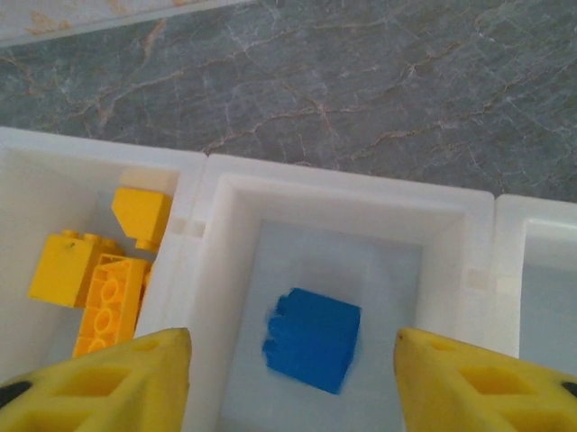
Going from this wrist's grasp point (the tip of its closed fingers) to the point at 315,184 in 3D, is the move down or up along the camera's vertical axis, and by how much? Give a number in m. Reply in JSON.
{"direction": "up", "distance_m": 0.047}

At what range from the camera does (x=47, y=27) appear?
12.04 inches

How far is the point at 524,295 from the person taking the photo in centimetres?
19.3

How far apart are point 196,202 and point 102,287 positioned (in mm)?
95

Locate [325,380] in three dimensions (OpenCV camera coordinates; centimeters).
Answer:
(1.6, 8.1, 17.0)

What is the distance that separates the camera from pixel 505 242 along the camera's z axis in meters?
0.130

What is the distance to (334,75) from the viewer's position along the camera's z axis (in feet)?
0.825

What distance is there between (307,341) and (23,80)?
1.030 ft

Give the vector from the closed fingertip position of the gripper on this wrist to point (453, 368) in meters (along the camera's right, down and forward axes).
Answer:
(0.031, -0.005, -0.025)

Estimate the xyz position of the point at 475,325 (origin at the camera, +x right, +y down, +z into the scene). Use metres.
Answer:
(0.066, 0.040, 0.126)

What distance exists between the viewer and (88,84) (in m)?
0.281

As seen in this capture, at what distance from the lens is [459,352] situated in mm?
75

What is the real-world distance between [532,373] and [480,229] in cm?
7.5

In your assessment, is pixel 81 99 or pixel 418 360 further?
pixel 81 99

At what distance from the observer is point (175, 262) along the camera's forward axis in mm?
148

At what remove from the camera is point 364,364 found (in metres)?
0.197

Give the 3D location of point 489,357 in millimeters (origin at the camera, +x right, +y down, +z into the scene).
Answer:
(41, 30, 73)

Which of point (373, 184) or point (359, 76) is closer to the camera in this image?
point (373, 184)

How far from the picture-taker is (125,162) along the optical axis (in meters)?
0.166

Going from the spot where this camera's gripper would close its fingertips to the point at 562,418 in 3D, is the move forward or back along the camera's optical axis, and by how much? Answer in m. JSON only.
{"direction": "back", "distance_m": 0.036}

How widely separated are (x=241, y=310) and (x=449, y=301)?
0.388ft

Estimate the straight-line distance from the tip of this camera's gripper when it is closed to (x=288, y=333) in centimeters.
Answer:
8.7

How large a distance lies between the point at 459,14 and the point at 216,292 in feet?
0.828

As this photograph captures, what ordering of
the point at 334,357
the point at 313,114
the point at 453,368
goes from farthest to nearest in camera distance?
1. the point at 313,114
2. the point at 334,357
3. the point at 453,368

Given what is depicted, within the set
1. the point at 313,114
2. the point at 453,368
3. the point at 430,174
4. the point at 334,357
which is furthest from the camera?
the point at 313,114

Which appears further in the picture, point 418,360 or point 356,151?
point 356,151

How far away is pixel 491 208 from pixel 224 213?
4.34 inches
